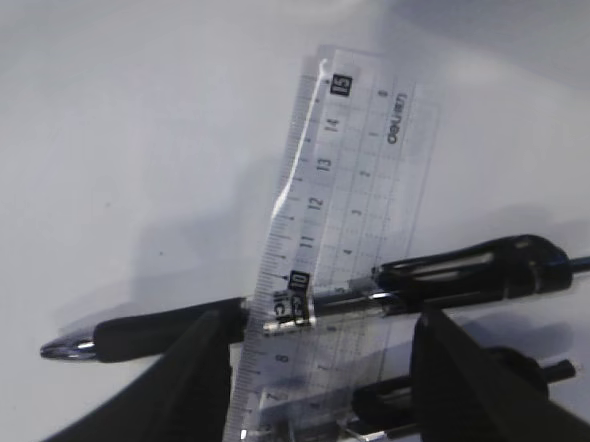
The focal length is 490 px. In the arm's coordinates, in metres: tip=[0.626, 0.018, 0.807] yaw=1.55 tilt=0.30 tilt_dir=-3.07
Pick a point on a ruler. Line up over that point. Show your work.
Ruler: pixel (363, 129)
Going straight down, the gripper lands at: (317, 311)
Offset right in the image ≈ 0.012 m
Offset up in the image ≈ 0.048 m
Image right, in the arm's axes = (cos(yaw), sin(yaw)) = (cos(1.55), sin(1.55)) = (0.021, 1.000)
Image up, in the arm's axes = (-sin(yaw), cos(yaw)) = (-1.000, 0.021)
Move = offset right * image right + offset up * image up = 0.012 * (0.021, 1.000) + 0.048 * (-1.000, 0.021) = (-0.048, 0.013) m
New position = tip + move = (0.626, 0.018) + (-0.048, 0.013) = (0.578, 0.031) m
Length of the move = sqrt((-0.048)^2 + 0.013^2) = 0.050 m
Lined up before the move (within 0.02 m)? 0.050 >= 0.02, so no
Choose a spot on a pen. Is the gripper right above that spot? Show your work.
Pen: pixel (521, 265)
Going straight down, the gripper lands at: (317, 311)
Offset right in the image ≈ 0.053 m
Offset up in the image ≈ 0.013 m
Image right, in the arm's axes = (cos(yaw), sin(yaw)) = (cos(1.55), sin(1.55)) = (0.021, 1.000)
Image up, in the arm's axes = (-sin(yaw), cos(yaw)) = (-1.000, 0.021)
Move = offset right * image right + offset up * image up = 0.053 * (0.021, 1.000) + 0.013 * (-1.000, 0.021) = (-0.012, 0.053) m
New position = tip + move = (0.626, 0.018) + (-0.012, 0.053) = (0.614, 0.071) m
Length of the move = sqrt((-0.012)^2 + 0.053^2) = 0.054 m
Lined up (within 0.02 m)? 0.054 >= 0.02, so no
